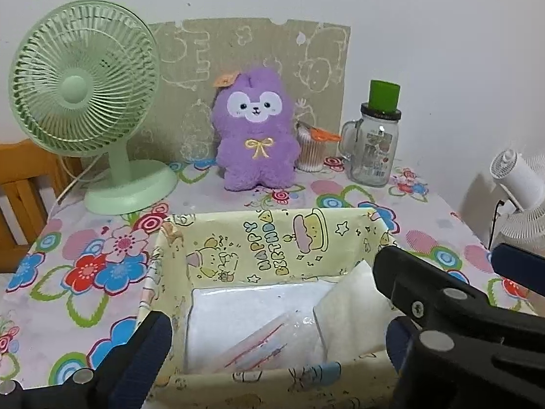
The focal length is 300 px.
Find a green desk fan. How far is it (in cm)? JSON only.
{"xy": [84, 88], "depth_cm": 26.8}
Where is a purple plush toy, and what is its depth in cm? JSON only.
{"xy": [256, 131], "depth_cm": 45.5}
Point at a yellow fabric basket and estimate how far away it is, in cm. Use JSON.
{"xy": [274, 243], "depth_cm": 27.5}
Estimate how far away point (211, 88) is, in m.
0.510
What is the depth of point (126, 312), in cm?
28.2
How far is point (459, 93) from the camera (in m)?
0.574
